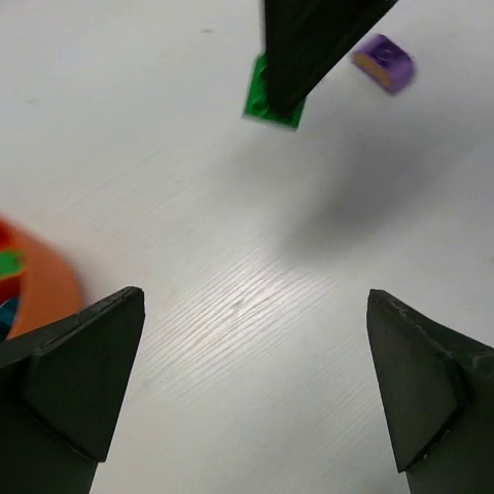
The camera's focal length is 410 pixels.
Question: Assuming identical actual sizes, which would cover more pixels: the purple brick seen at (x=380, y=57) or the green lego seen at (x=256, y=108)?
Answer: The green lego

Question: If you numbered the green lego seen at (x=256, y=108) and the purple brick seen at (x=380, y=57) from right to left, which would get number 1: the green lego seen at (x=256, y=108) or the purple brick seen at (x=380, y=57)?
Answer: The purple brick

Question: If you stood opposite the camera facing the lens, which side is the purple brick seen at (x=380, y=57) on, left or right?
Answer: Left

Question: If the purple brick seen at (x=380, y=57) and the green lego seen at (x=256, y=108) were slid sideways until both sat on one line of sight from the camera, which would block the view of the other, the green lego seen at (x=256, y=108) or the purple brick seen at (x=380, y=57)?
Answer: The green lego

